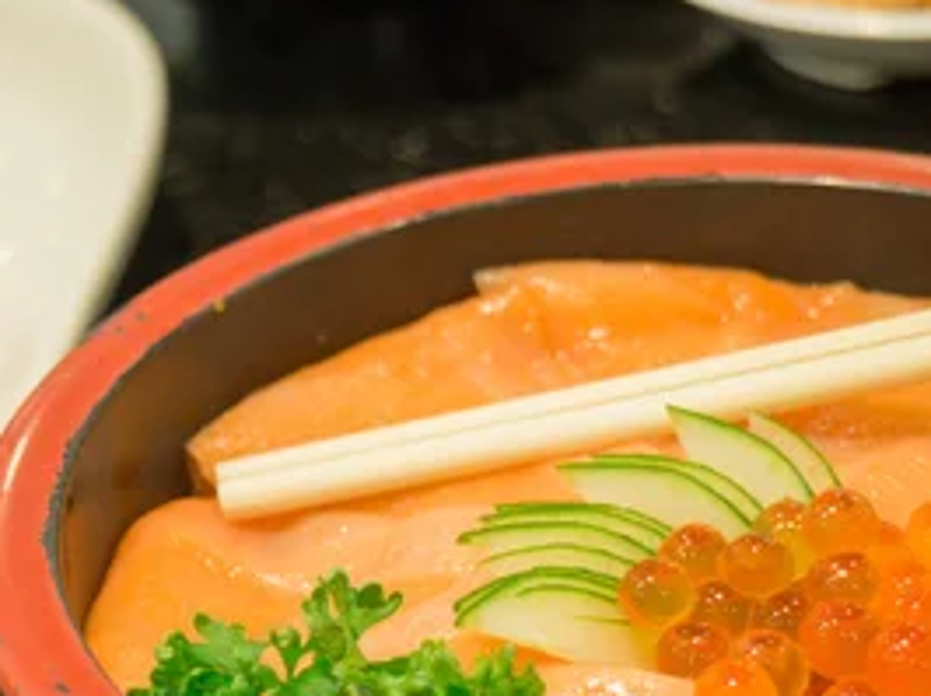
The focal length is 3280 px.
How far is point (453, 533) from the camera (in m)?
0.35
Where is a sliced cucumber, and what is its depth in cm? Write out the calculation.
Location: (691, 470)
Edge pixels: (586, 459), (761, 505)
Size in pixels = √((761 − 586)² + (505 − 459)²) = 181 px
True size ≈ 1.9 cm
Depth = focal length × true size ÷ size in pixels = 3280 × 1.9 ÷ 181 = 34.4 cm
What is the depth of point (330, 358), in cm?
37.6
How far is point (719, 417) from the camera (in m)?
0.35
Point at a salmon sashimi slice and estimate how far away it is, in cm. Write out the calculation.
Location: (533, 348)
Edge pixels: (190, 445), (911, 299)
Size in pixels = √((911 − 190)² + (445 − 299)²) = 736 px
True size ≈ 8.4 cm
Depth = focal length × true size ÷ size in pixels = 3280 × 8.4 ÷ 736 = 37.4 cm
